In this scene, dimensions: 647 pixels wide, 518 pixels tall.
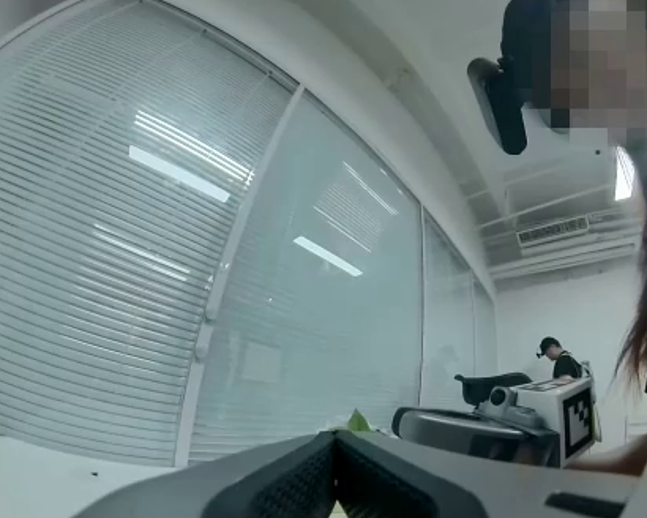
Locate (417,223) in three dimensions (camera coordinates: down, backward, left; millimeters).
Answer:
(-245, -1515, -607)

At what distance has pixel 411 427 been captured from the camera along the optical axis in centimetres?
15.2

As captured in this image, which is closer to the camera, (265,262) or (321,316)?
(265,262)

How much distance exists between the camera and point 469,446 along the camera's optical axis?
0.120 metres

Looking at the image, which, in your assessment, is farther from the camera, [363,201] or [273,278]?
[363,201]

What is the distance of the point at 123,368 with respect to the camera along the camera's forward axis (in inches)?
15.15

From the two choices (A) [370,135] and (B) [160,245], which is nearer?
(B) [160,245]

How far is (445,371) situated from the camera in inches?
50.43

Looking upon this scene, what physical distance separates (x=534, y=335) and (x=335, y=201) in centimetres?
303.4

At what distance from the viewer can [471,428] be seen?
0.414 ft

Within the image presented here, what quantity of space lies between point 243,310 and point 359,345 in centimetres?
46.6

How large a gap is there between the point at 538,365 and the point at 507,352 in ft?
1.383

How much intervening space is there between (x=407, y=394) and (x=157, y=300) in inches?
42.49

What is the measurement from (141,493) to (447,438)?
0.605ft

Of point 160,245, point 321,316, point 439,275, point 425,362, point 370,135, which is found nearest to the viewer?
point 160,245

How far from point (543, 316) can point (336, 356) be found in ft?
10.270

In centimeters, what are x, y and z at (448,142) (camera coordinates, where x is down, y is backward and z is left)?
(-128.1, -232.9, -130.4)

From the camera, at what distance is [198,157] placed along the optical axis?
0.667 metres

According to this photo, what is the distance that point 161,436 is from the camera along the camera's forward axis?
1.226ft

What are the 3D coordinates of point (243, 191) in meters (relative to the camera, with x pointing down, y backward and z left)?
(-0.215, -0.737, 0.247)

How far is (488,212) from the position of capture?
2.833 metres

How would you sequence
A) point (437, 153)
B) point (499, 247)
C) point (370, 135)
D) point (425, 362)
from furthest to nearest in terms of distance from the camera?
1. point (499, 247)
2. point (437, 153)
3. point (370, 135)
4. point (425, 362)

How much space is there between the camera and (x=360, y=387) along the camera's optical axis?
79.4 centimetres
